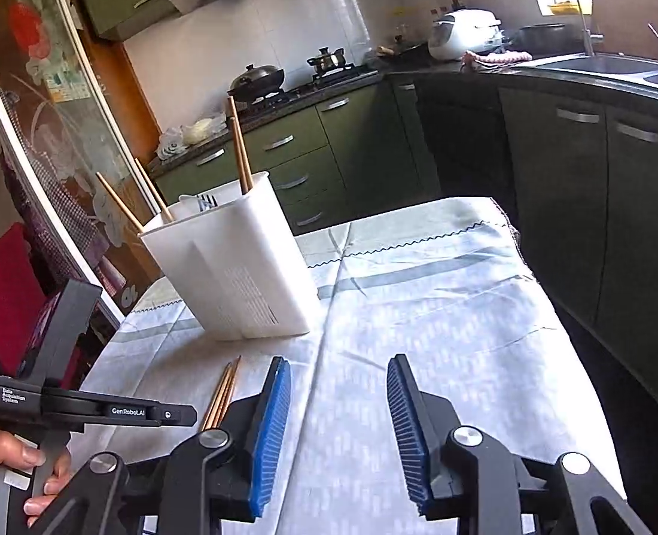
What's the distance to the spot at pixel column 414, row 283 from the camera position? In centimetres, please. 37.7
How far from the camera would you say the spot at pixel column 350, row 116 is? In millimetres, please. 1706
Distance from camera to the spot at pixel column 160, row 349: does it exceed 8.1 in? Yes.
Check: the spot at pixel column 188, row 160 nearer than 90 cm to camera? No.
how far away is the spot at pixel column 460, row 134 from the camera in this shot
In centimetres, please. 123.6
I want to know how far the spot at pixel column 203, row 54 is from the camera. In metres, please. 1.861
